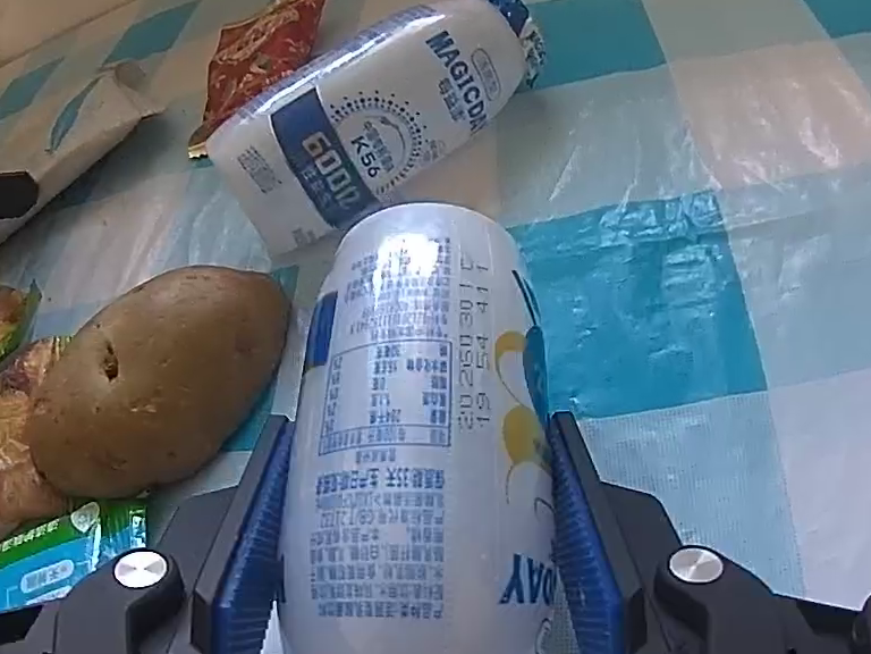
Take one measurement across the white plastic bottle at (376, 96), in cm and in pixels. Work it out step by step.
Actual size ≈ 3.9 cm
Edge pixels: (342, 46), (424, 167)
Size in pixels = sqrt((424 - 342)^2 + (167 - 46)^2) = 146 px
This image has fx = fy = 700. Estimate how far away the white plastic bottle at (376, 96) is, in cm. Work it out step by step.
Depth = focal length * actual size / size in pixels = 700 * 3.9 / 146 = 18.7 cm
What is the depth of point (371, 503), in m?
0.09
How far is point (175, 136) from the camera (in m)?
0.27
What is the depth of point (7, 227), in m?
0.25
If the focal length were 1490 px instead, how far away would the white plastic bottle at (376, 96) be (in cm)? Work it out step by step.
Depth = focal length * actual size / size in pixels = 1490 * 3.9 / 146 = 39.8 cm
